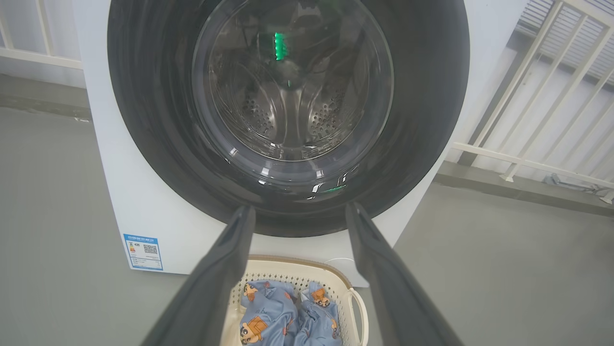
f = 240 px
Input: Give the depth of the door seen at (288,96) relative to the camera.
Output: about 394 mm
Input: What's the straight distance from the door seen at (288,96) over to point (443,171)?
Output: about 1357 mm
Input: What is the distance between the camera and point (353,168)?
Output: about 413 mm
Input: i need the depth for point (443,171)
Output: about 1442 mm
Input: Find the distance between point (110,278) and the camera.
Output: about 520 mm
